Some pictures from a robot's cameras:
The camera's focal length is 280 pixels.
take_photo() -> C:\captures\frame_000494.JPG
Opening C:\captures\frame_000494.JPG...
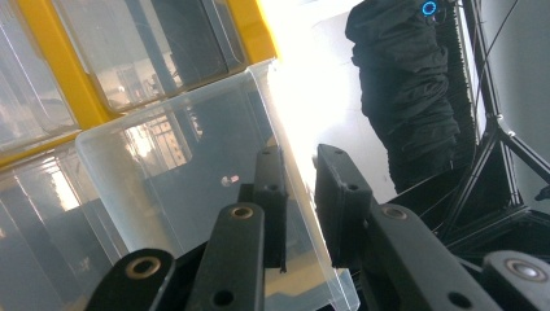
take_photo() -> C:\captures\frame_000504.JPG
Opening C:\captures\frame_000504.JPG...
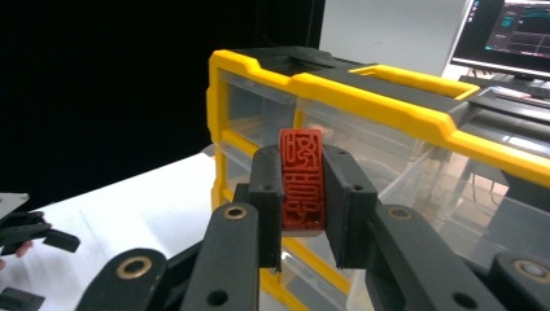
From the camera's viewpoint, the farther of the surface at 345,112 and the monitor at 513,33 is the monitor at 513,33.
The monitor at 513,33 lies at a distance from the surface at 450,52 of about 0.8 feet.
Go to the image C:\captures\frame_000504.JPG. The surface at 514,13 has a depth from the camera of 3.9 feet.
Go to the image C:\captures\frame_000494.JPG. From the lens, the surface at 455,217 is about 4.0 feet away.
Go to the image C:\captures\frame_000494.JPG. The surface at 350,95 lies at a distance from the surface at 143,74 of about 6.7 feet.
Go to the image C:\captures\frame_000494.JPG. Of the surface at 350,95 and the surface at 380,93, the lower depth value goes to the surface at 380,93.
